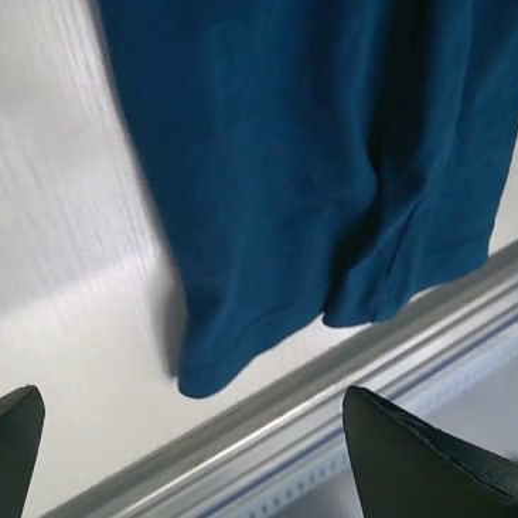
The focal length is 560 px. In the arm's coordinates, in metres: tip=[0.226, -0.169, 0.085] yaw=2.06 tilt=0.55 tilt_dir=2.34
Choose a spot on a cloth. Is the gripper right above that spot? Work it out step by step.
Cloth: at (323, 130)
Going straight down, the gripper lands at: (88, 263)
Offset right in the picture ≈ 0.090 m
Offset up in the picture ≈ 0.033 m
Picture right, in the arm's axes = (cos(yaw), sin(yaw)) = (cos(2.06), sin(2.06)) = (-0.470, 0.883)
Picture up, in the arm's axes = (-sin(yaw), cos(yaw)) = (-0.883, -0.470)
Move = offset right × picture right + offset up × picture up = 0.090 × (-0.470, 0.883) + 0.033 × (-0.883, -0.470) = (-0.071, 0.064) m
New position = tip + move = (0.226, -0.169) + (-0.071, 0.064) = (0.155, -0.105) m
Length of the move = √((-0.071)² + 0.064²) = 0.096 m
Lined up (within 0.02 m)? 0.096 ≥ 0.02, so no
